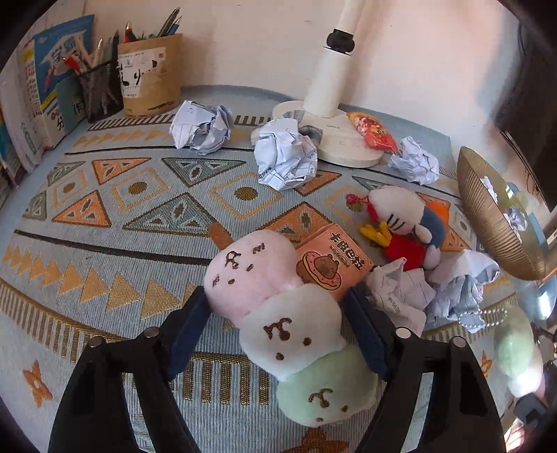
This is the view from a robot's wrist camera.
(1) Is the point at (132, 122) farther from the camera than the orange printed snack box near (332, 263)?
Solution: Yes.
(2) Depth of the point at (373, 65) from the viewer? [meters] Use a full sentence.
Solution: The range from the camera to the point at (373, 65) is 0.248m.
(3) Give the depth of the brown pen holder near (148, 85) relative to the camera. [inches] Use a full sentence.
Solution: In this image, the depth of the brown pen holder near (148, 85) is roughly 7.7in.
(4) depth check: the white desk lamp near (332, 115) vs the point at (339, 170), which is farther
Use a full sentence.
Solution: Out of the white desk lamp near (332, 115) and the point at (339, 170), the one further from the camera is the white desk lamp near (332, 115).
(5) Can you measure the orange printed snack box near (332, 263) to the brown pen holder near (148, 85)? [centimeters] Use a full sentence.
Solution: In the real scene, the orange printed snack box near (332, 263) and the brown pen holder near (148, 85) are separated by 30.3cm, point to point.
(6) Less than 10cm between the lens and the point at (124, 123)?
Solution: No.
